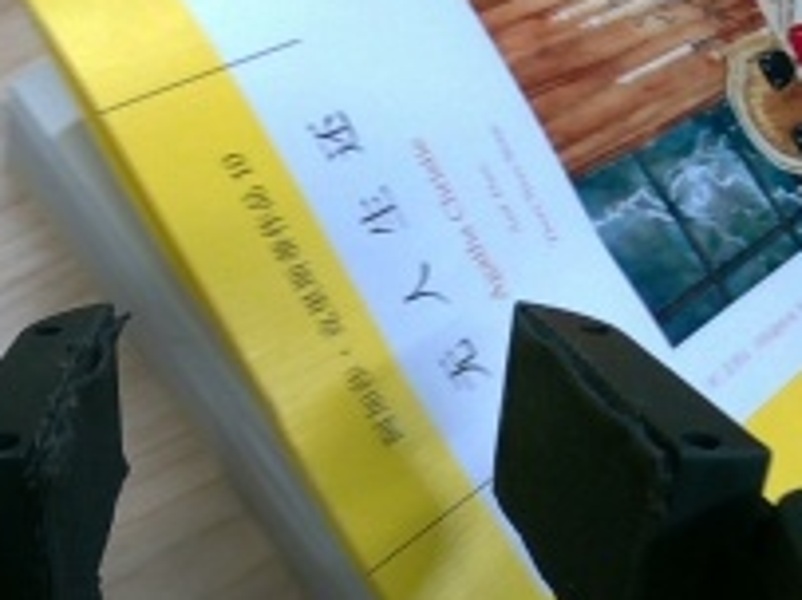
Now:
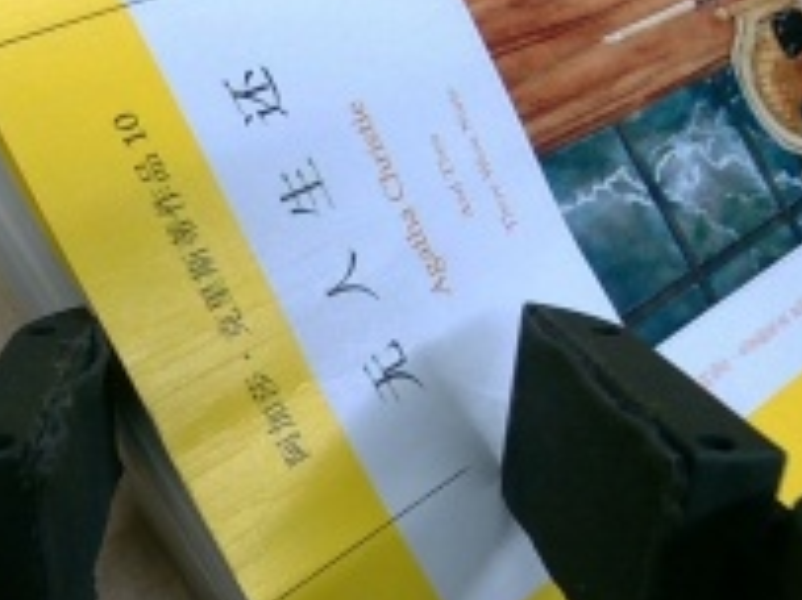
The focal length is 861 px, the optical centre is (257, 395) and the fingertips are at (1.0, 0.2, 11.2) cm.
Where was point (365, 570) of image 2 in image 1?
[453, 535]
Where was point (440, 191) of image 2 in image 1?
[492, 211]
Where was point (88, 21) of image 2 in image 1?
[199, 80]
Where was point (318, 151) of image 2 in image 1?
[390, 181]
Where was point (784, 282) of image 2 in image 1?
[789, 283]
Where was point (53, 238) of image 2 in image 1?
[179, 258]
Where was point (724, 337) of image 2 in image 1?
[743, 331]
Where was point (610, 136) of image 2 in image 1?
[629, 161]
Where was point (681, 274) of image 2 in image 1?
[700, 277]
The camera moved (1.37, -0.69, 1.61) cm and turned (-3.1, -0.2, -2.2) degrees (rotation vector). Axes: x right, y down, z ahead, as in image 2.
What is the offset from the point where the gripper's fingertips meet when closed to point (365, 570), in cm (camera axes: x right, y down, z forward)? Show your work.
Same point in image 1: (453, 535)
Lens distortion: small
Corrected for the turn = (453, 535) rotated by (3.1, 0.2, 2.2) degrees = (450, 495)
Shift in x = 450 - 365 = 85 px
Pixels from centre = 450 - 257 = 193 px
Depth = (focal length * move right - pixels from centre * move ahead) / shift = (861 * 1.37 - 193 * 1.61) / 85 = (1179.57 - 310.73) / 85 = 868.84 / 85 = 10.2 cm
Right of the camera = (x - centre x) * depth / focal length = (365 - 257) * 10.2 / 861 = 1.3 cm
Down from the camera = (y - centre y) * depth / focal length = (570 - 395) * 10.2 / 861 = 2.1 cm
Offset = (right, down, depth) - fingertips = (1.3, 2.1, 10.2) - (1.0, 0.2, 11.2) = (0.3, 1.9, -1.0) cm
Would closing now pinch that exact spot? maybe
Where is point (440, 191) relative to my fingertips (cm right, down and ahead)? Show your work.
Same point in image 1: (492, 211)
Lens distortion: small
Corrected for the turn = (492, 211) rotated by (3.1, 0.2, 2.2) degrees = (506, 171)
Shift in x = 506 - 440 = 66 px
Pixels from centre = 506 - 257 = 249 px
Depth = (focal length * move right - pixels from centre * move ahead) / shift = (861 * 1.37 - 249 * 1.61) / 66 = (1179.57 - 400.89) / 66 = 778.68 / 66 = 11.8 cm
Right of the camera = (x - centre x) * depth / focal length = (440 - 257) * 11.8 / 861 = 2.5 cm
Down from the camera = (y - centre y) * depth / focal length = (191 - 395) * 11.8 / 861 = -2.8 cm
Offset = (right, down, depth) - fingertips = (2.5, -2.8, 11.8) - (1.0, 0.2, 11.2) = (1.5, -3.0, 0.6) cm
Would closing now pinch that exact spot? no
